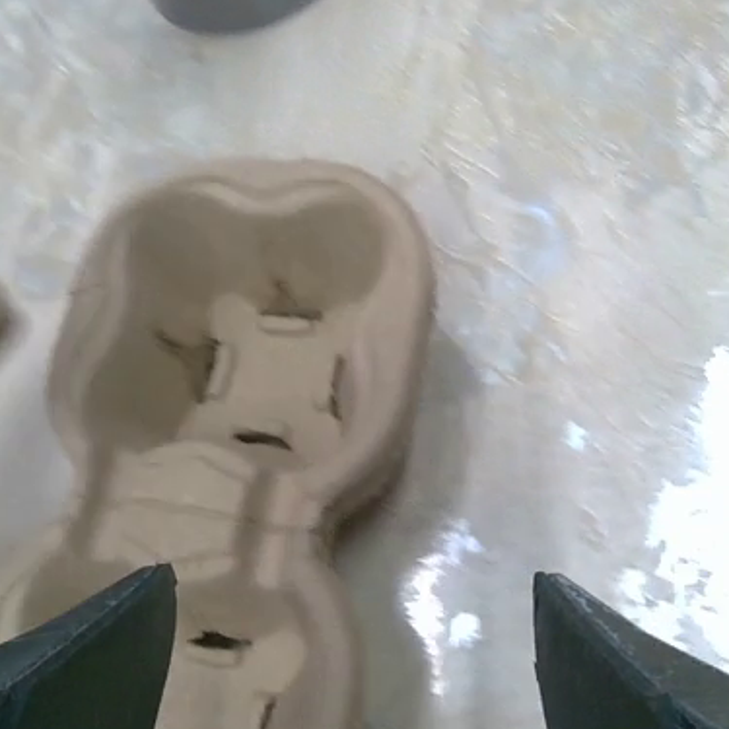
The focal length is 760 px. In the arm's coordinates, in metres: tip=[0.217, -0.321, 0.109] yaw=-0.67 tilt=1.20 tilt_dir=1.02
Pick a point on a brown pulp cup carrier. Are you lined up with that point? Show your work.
Brown pulp cup carrier: pixel (240, 354)
Spot straight below the gripper: (448, 645)
Offset right in the picture ≈ -0.064 m
Offset up in the picture ≈ 0.095 m
Picture right, in the arm's axes = (cos(yaw), sin(yaw)) = (cos(-0.67), sin(-0.67)) = (0.784, -0.621)
Picture up, in the arm's axes = (-sin(yaw), cos(yaw)) = (0.621, 0.784)
Move = offset right × picture right + offset up × picture up = -0.064 × (0.784, -0.621) + 0.095 × (0.621, 0.784) = (0.009, 0.114) m
Goal = tip + move = (0.217, -0.321) + (0.009, 0.114) = (0.226, -0.207) m
Distance to move = √(0.009² + 0.114²) = 0.114 m
Lined up (within 0.02 m)? 0.114 ≥ 0.02, so no
